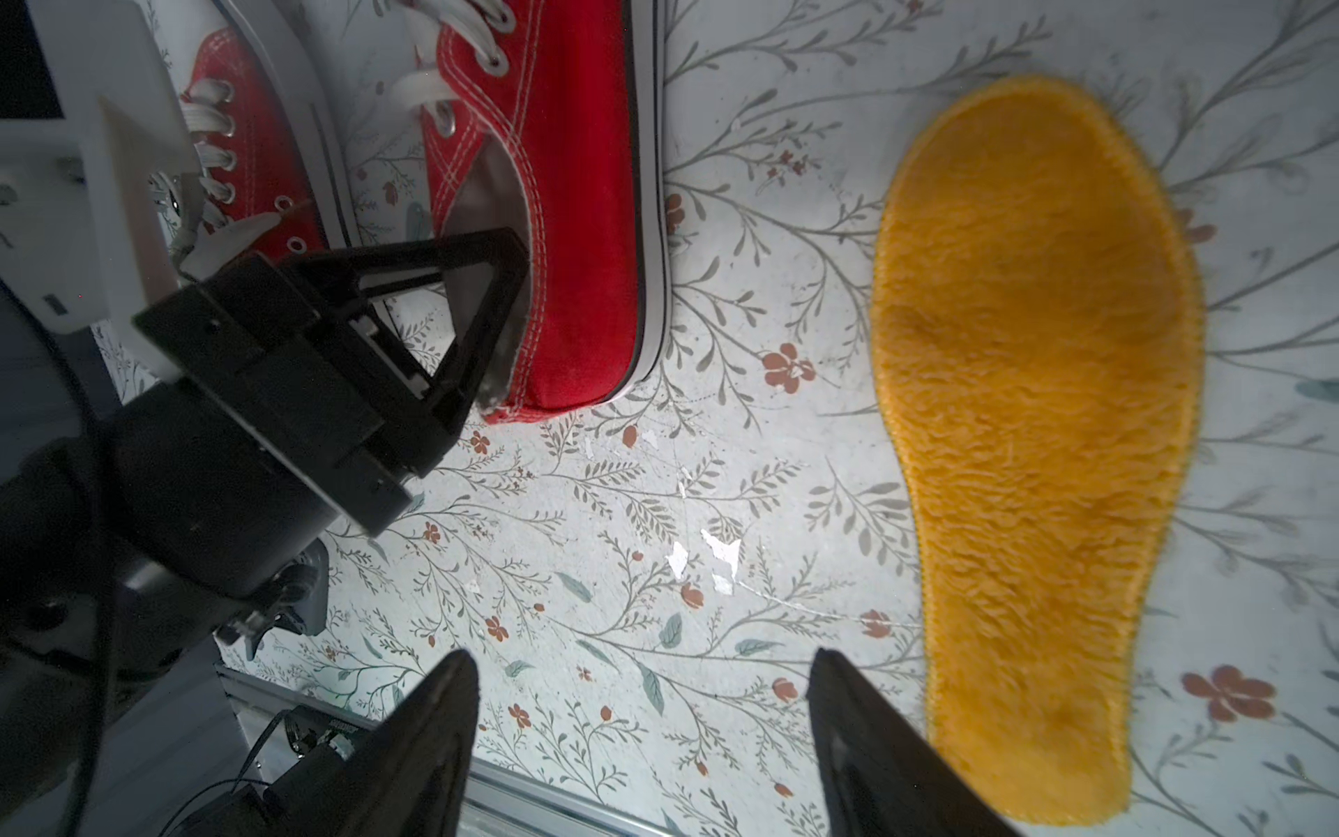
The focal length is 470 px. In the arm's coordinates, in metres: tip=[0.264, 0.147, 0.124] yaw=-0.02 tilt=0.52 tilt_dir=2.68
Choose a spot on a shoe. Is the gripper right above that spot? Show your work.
Shoe: pixel (532, 85)
Going straight down, the gripper lands at: (780, 475)
Error right in the picture: about -0.071 m
Error up in the picture: about 0.127 m
Picture right, in the arm's axes = (cos(yaw), sin(yaw)) = (cos(-0.02), sin(-0.02)) = (1.000, -0.020)
Picture up, in the arm's axes = (-sin(yaw), cos(yaw)) = (0.020, 1.000)
Move = error right * picture right + error up * picture up = -0.071 * (1.000, -0.020) + 0.127 * (0.020, 1.000) = (-0.068, 0.128) m
New position = tip + move = (0.264, 0.147) + (-0.068, 0.128) = (0.196, 0.275) m
Length of the move = sqrt((-0.068)^2 + 0.128^2) = 0.145 m
Lined up (within 0.02 m)? 0.145 >= 0.02, so no
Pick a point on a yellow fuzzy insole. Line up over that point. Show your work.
Yellow fuzzy insole: pixel (1039, 321)
Going straight down, the gripper lands at: (780, 475)
Error right in the picture: about 0.073 m
Error up in the picture: about 0.062 m
Picture right, in the arm's axes = (cos(yaw), sin(yaw)) = (cos(-0.02), sin(-0.02)) = (1.000, -0.020)
Picture up, in the arm's axes = (-sin(yaw), cos(yaw)) = (0.020, 1.000)
Move = error right * picture right + error up * picture up = 0.073 * (1.000, -0.020) + 0.062 * (0.020, 1.000) = (0.074, 0.061) m
New position = tip + move = (0.264, 0.147) + (0.074, 0.061) = (0.338, 0.208) m
Length of the move = sqrt(0.074^2 + 0.061^2) = 0.096 m
Lined up before moving (within 0.02 m)? 0.096 >= 0.02, so no
